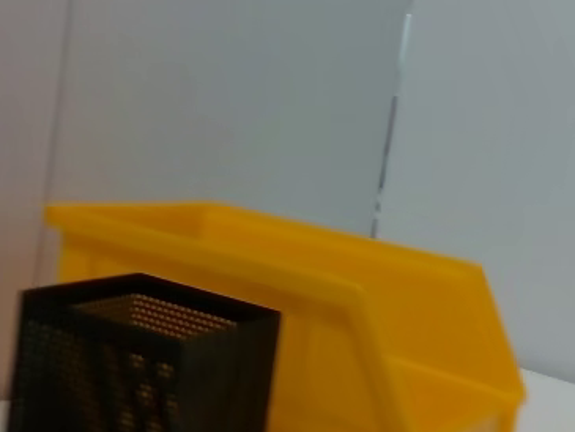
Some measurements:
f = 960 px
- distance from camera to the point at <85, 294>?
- 377 mm.
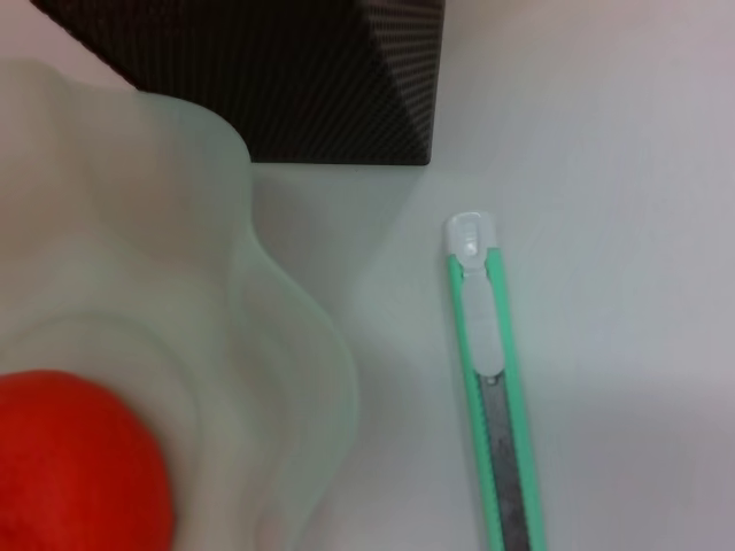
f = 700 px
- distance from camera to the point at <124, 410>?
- 212 mm.
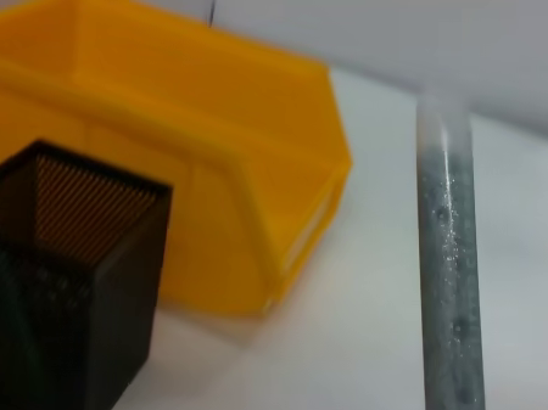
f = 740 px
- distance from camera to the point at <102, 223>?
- 363 mm.
